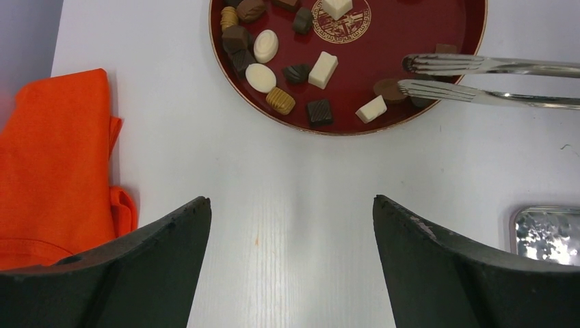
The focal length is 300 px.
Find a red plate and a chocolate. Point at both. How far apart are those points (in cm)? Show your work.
Red plate: pixel (391, 29), depth ≈ 33.6 cm
Chocolate: pixel (297, 72), depth ≈ 31.7 cm
Gap in the image plane ≈ 12.2 cm
Depth gap = 33.6 - 31.7 = 1.9 cm
Distance = sqrt(gap in the image plane^2 + depth gap^2) = sqrt(12.2^2 + 1.9^2) = 12.3 cm
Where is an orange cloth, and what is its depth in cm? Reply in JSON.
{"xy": [65, 213], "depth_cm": 32.3}
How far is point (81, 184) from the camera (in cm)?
32.5
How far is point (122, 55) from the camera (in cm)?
37.0
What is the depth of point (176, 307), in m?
0.10
